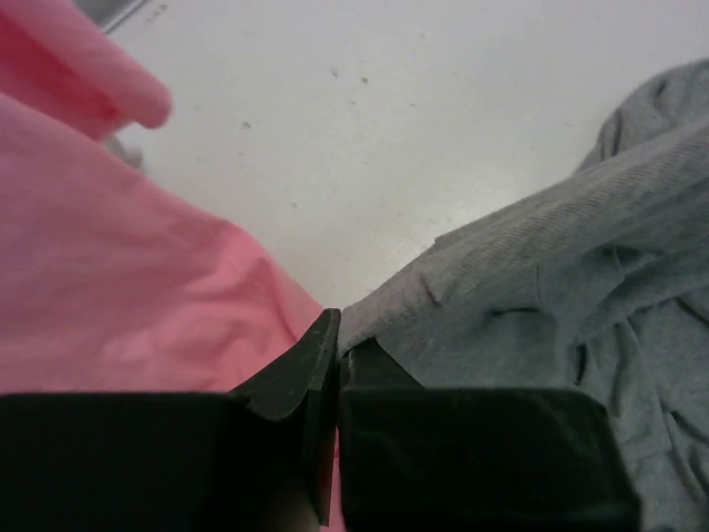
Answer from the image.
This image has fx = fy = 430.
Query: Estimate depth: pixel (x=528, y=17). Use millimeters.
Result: 378 millimetres.
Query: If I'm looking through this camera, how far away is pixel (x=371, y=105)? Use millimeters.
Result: 355 millimetres.
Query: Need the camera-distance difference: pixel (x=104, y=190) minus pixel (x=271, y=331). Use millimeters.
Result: -109 millimetres.
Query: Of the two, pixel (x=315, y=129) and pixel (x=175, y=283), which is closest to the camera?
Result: Pixel (x=175, y=283).
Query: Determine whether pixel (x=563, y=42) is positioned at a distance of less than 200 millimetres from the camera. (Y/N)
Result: N.
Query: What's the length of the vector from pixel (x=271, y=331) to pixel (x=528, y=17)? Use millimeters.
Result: 349 millimetres.
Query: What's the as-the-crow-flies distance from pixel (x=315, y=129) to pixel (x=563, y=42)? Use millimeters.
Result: 230 millimetres.
